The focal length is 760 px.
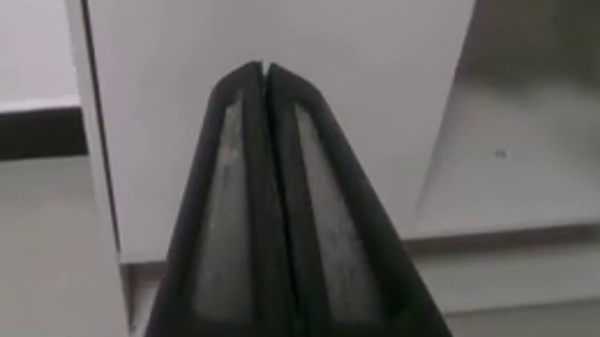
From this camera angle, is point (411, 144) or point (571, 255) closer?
point (411, 144)

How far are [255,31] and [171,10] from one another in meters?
0.045

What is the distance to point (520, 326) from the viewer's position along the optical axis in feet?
2.123

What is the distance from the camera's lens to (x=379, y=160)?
47.1 cm

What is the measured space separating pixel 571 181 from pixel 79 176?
1.338 ft

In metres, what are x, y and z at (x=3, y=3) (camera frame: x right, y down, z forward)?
(-0.236, -0.131, 0.567)

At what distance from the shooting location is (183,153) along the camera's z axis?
16.87 inches

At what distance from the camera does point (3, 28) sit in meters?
0.582

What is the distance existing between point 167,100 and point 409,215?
200 mm

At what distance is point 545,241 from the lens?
2.211 ft

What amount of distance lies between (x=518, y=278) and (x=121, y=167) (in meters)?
0.376

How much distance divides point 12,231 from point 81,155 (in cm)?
9.6

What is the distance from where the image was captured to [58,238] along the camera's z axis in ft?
2.057

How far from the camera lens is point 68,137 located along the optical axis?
2.162 feet

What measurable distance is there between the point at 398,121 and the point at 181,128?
0.417 ft

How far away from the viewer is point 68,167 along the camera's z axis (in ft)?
2.201

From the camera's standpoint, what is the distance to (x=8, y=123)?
63.6cm

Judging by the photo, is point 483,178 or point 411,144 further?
point 483,178

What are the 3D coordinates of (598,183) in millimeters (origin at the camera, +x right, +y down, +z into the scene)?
(216, 10, 584)

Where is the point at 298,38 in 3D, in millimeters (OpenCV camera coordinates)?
(-2, -68, 388)
